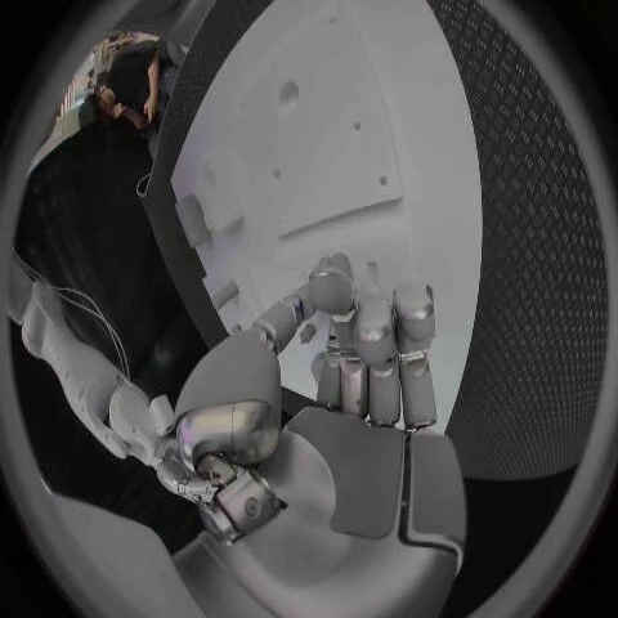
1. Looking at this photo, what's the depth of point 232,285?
202 millimeters
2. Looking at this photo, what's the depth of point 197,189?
176 millimeters
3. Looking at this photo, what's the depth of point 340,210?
110 millimeters
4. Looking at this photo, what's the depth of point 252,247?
176 millimeters
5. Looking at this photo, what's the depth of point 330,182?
104 millimeters
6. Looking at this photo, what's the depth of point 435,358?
127 millimeters
